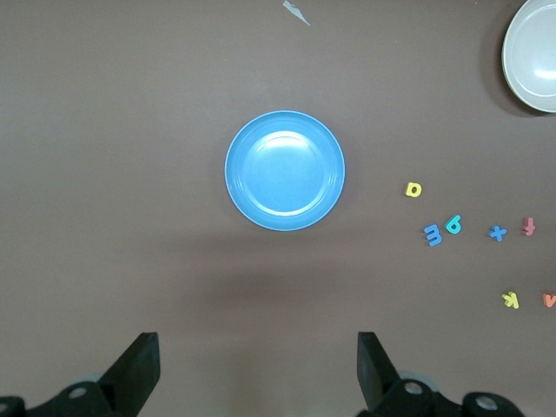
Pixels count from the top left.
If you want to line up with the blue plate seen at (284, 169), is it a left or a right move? Right.
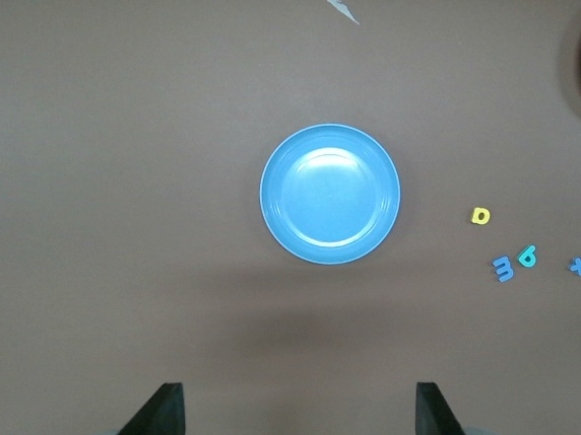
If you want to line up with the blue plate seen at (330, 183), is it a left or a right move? Right.
